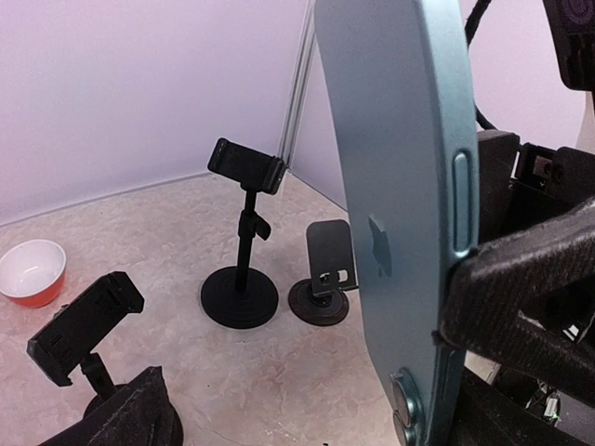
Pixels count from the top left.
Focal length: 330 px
<question>Work out how far left or right the tilted flat plate @ (x=323, y=280) is from the claw.</question>
<answer>3.3 cm right</answer>
<question>At what distance from the camera does the tilted flat plate @ (x=323, y=280) appear?</question>
<answer>43.5 cm</answer>
